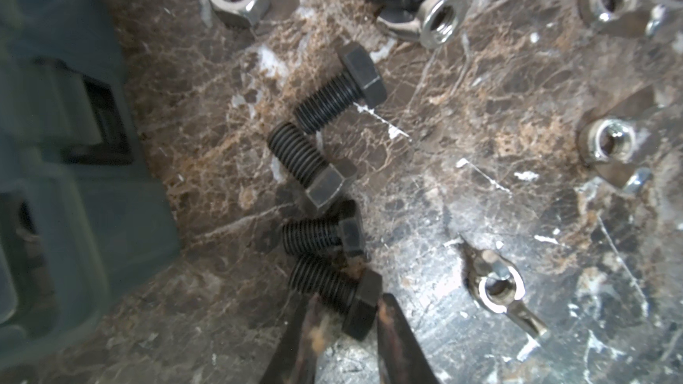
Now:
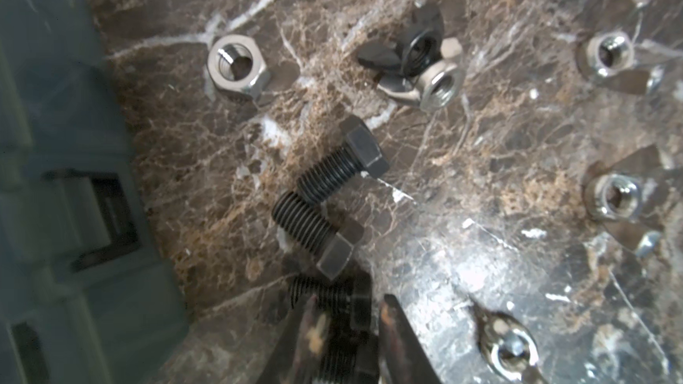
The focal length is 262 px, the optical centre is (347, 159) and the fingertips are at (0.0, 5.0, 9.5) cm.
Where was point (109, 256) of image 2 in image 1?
[100, 158]
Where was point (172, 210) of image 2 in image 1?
[165, 136]
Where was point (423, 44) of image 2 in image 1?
out of view
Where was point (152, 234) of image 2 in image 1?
[145, 158]
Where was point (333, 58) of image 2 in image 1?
out of view
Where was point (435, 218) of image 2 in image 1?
[430, 156]
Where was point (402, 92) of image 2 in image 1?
[403, 23]
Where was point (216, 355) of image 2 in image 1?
[207, 280]
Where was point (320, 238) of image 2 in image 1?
[312, 169]
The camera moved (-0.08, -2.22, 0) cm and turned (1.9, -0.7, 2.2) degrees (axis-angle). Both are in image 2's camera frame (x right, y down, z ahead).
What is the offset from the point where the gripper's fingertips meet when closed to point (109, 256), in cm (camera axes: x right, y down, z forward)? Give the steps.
In image 1: (100, 158)
Lens distortion: small
Without the rotation = (100, 158) rotated by (-1.9, 0.7, -2.2) degrees = (106, 176)
Parallax in y = 176 - 256 = -80 px
Pixels from centre = 176 - 159 = 17 px
Depth = (focal length * move down - pixels from centre * move ahead) / parallax = (262 * (-2.22) - 17 * 0) / (-80) = (-581.64 - 0) / (-80) = -581.64 / (-80) = 7.3 cm
Right of the camera ~ -6.6 cm
Down from the camera ~ 2.5 cm
From the fingertips = (right, down, depth) - fingertips = (-6.6, 2.5, 7.3) - (0.0, 5.0, 9.5) = (-6.6, -2.5, -2.2) cm
If I closed now, would that point be between the fingertips? no
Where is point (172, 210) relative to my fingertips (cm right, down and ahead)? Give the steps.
In image 1: (165, 136)
Lens distortion: small
Without the rotation = (165, 136) rotated by (-1.9, 0.7, -2.2) degrees = (169, 152)
Parallax in y = 152 - 210 = -58 px
Pixels from centre = 152 - 159 = -7 px
Depth = (focal length * move down - pixels from centre * move ahead) / parallax = (262 * (-2.22) - (-7) * 0) / (-58) = (-581.64 - 0) / (-58) = -581.64 / (-58) = 10.0 cm
Right of the camera = (x - centre x) * depth / focal length = (172 - 347) * 10.0 / 262 = -6.7 cm
Down from the camera = (y - centre y) * depth / focal length = (210 - 159) * 10.0 / 262 = 1.9 cm
From the fingertips = (right, down, depth) - fingertips = (-6.7, 1.9, 10.0) - (0.0, 5.0, 9.5) = (-6.7, -3.1, 0.5) cm
If I closed now, would that point be between the fingertips? no
